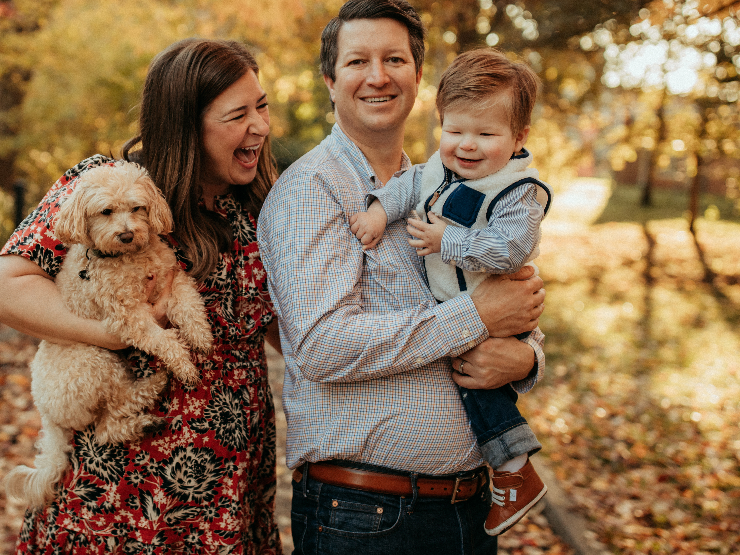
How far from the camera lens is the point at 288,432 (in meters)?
2.08

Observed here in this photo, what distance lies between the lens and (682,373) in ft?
28.2

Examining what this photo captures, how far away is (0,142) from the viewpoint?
10101mm

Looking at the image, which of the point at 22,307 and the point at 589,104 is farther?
the point at 589,104

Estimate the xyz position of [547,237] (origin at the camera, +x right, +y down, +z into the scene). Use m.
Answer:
(4.50, -1.05, 18.29)

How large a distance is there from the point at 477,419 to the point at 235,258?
925mm

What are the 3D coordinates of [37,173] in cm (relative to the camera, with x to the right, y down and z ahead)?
(-617, -192, 1211)

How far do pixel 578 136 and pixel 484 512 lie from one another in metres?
31.0

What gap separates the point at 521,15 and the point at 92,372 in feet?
40.4

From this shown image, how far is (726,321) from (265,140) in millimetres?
10266

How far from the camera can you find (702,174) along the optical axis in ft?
81.0

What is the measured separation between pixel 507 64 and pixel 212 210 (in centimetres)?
108

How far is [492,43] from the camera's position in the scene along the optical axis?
11.6 metres

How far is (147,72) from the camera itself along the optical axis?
2.16 meters

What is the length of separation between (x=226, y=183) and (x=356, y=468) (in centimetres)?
104

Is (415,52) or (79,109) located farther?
(79,109)

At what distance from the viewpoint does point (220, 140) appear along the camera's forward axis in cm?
216

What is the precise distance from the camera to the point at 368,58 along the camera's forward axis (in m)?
2.11

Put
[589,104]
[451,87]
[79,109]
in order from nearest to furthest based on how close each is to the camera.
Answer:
[451,87] → [79,109] → [589,104]

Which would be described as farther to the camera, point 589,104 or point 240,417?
point 589,104

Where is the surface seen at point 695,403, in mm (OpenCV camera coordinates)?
(3350, 1291, 7692)

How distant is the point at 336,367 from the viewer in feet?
6.11

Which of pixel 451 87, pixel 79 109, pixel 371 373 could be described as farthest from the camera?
pixel 79 109
